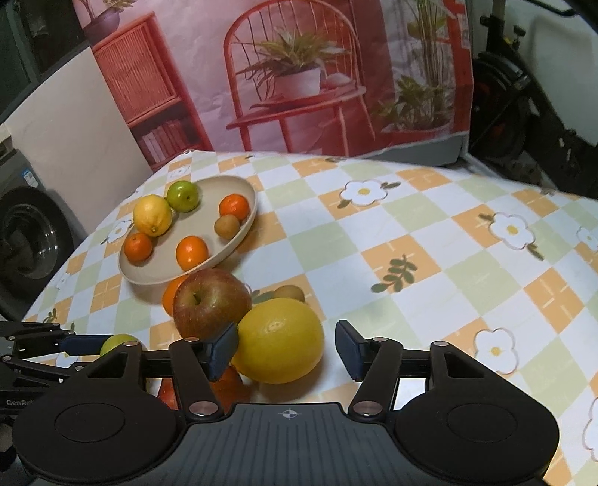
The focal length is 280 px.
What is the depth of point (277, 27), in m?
0.583
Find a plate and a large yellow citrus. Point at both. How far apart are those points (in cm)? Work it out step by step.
Plate: pixel (160, 267), depth ≈ 31.6 cm
Large yellow citrus: pixel (281, 333), depth ≈ 16.3 cm
Offset in the image plane ≈ 15.3 cm
Depth offset = 31.6 - 16.3 = 15.3 cm
Total distance = sqrt(offset in the image plane^2 + depth offset^2) = sqrt(15.3^2 + 15.3^2) = 21.6 cm
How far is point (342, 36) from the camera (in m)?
0.626
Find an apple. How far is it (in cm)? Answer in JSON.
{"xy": [212, 299], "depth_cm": 19.1}
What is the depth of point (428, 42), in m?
0.647
